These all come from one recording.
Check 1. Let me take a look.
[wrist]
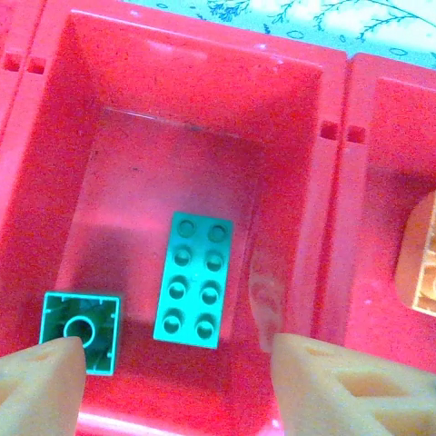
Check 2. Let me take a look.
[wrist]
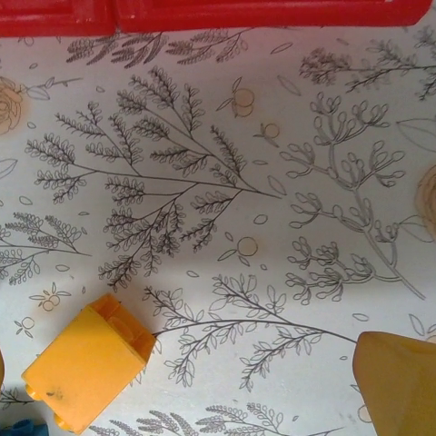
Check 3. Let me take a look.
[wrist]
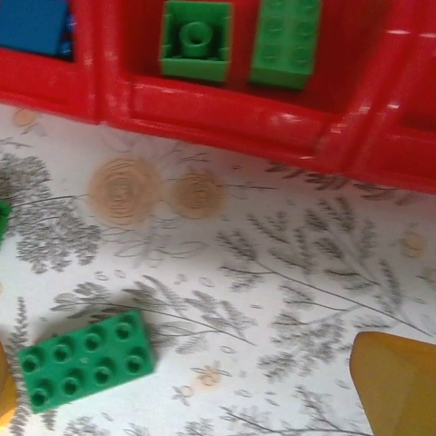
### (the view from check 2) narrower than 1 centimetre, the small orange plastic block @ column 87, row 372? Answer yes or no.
no

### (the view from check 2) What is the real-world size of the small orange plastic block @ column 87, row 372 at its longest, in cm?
Around 4.8 centimetres long.

